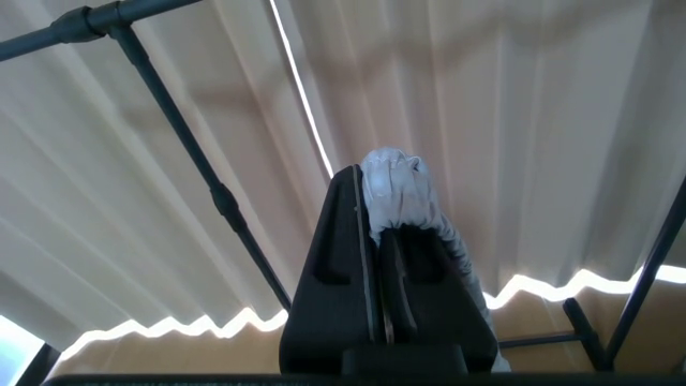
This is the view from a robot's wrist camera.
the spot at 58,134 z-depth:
0.843 metres.
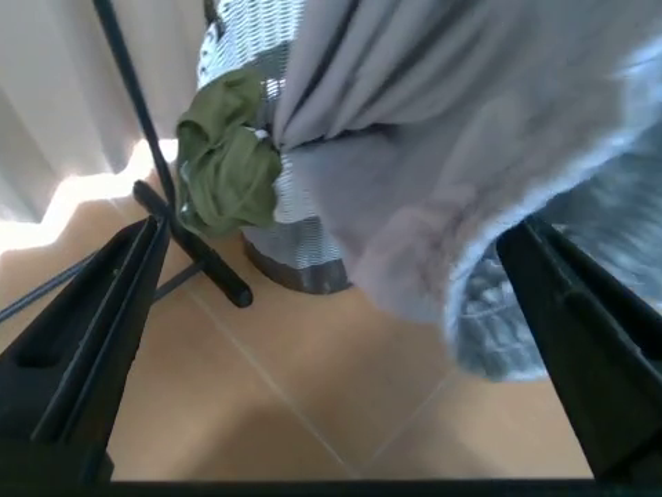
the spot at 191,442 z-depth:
0.734 metres.
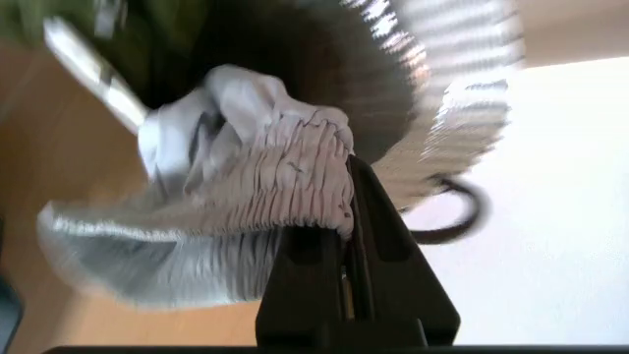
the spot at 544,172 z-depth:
0.672 metres.
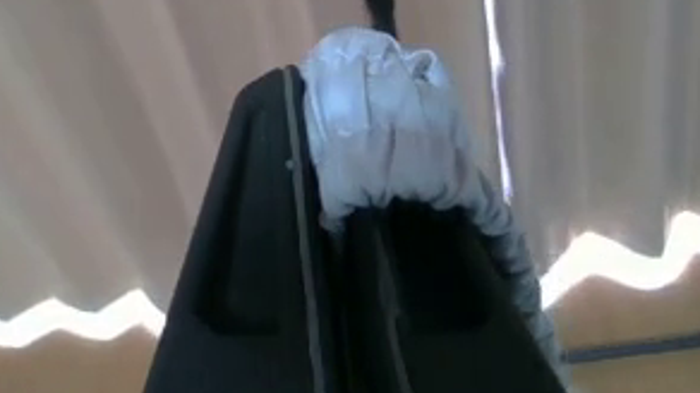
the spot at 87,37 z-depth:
1.062 metres.
